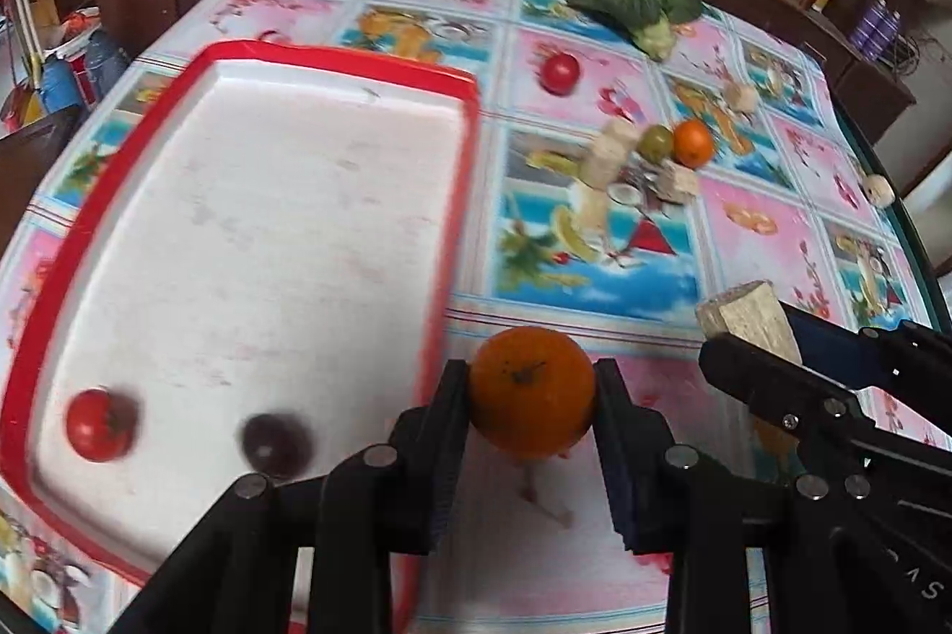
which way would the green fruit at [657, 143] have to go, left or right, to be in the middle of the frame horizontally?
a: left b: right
a
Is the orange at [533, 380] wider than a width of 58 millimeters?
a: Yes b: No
b
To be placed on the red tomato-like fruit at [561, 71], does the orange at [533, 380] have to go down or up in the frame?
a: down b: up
b
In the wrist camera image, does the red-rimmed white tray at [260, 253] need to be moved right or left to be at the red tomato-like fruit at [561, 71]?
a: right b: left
a
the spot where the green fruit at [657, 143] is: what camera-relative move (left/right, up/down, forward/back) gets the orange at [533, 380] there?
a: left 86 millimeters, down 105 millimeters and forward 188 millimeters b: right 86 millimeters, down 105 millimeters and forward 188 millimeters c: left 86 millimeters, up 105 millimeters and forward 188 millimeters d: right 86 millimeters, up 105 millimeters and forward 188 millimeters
d
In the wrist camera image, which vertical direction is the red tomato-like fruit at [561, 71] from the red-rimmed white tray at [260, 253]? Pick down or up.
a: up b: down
a
